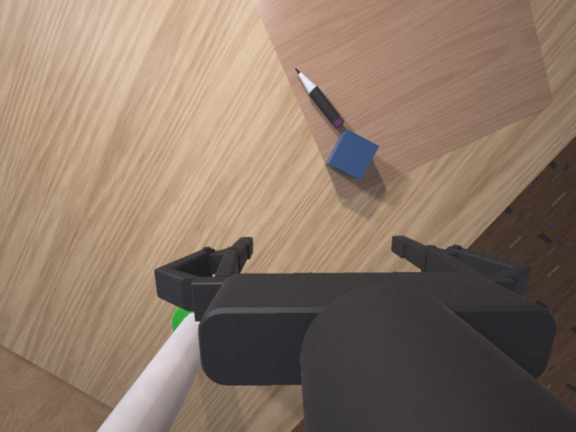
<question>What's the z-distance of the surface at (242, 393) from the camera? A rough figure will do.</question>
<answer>37cm.</answer>
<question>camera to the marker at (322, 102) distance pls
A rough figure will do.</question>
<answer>25cm.</answer>
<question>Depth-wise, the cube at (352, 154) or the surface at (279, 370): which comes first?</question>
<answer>The surface at (279, 370).</answer>
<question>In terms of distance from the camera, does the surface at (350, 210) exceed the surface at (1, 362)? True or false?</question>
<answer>False.</answer>
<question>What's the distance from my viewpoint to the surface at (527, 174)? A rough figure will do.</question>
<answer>27cm.</answer>
